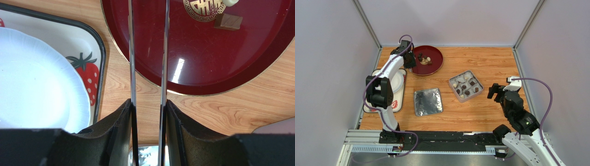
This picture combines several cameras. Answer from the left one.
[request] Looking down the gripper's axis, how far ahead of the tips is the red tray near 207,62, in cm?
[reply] 11.1 cm
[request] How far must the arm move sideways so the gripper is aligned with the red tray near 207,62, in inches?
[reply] 3.9 in to the right
